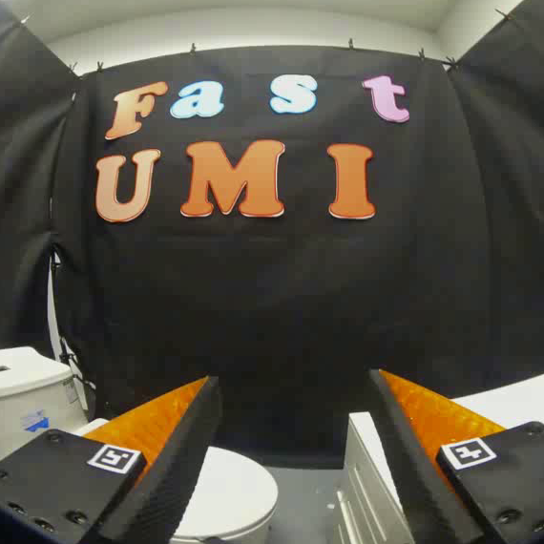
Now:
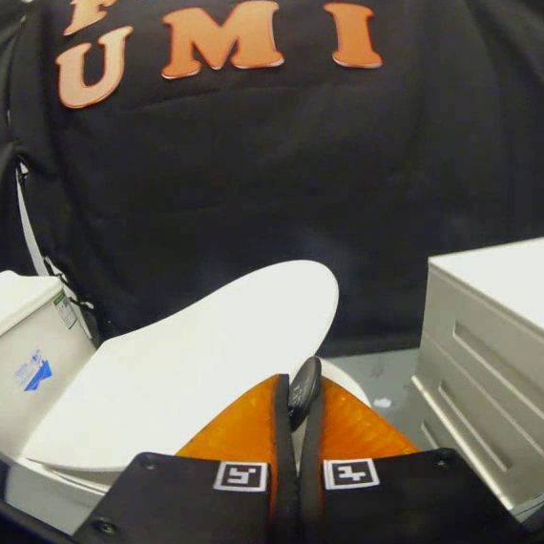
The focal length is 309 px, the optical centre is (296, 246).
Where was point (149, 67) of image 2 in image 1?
[171, 198]
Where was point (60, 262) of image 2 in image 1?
[74, 346]
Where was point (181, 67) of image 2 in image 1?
[197, 206]
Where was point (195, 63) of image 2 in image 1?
[208, 204]
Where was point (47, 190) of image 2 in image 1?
[74, 283]
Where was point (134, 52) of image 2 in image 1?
[159, 179]
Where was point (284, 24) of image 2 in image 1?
[289, 169]
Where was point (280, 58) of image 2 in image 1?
[281, 209]
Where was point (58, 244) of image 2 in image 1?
[76, 331]
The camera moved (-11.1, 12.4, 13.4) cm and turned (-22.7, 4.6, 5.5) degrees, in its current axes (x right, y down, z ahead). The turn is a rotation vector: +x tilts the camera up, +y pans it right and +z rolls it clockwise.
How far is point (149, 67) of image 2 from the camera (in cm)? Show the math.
Same point in image 1: (171, 198)
Lens distortion: too large to triangulate
Estimated depth ~ 76.2 cm
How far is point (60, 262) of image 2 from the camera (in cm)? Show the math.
Same point in image 1: (74, 346)
Lens distortion: too large to triangulate
Estimated depth ~ 103.8 cm
